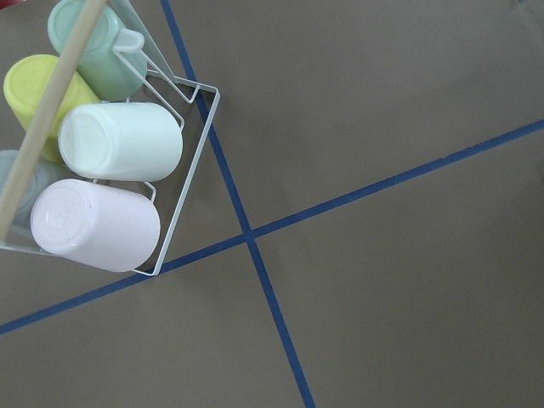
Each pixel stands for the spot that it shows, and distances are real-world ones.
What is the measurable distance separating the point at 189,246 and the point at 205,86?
0.622 feet

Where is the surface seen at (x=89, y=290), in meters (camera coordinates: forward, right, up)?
(0.443, -0.205, -0.094)

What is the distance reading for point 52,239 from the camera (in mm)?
287

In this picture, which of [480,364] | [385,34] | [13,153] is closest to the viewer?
[13,153]

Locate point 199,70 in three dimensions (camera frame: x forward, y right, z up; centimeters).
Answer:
(48.2, -8.9, 16.5)

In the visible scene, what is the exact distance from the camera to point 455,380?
1.313 feet

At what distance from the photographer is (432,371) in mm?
403

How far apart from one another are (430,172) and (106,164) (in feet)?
1.090

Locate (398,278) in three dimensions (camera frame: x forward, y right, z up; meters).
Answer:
(0.422, 0.134, -0.077)

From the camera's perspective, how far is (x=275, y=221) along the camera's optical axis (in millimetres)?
443

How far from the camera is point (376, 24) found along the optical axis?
1.563ft

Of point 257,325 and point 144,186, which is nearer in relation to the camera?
point 257,325

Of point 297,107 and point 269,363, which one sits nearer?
point 269,363

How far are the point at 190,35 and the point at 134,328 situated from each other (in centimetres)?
35.5

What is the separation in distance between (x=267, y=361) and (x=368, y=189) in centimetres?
21.5

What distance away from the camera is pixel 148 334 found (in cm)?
43.0

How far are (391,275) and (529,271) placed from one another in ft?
0.471

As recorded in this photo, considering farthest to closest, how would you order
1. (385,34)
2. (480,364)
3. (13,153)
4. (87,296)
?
(385,34) > (87,296) > (480,364) > (13,153)

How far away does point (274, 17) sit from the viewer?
1.599 ft

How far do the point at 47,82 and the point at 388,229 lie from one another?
35.1 centimetres

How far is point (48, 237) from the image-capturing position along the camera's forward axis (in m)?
0.287

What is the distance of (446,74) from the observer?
45.9 cm

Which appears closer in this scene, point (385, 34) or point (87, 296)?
point (87, 296)
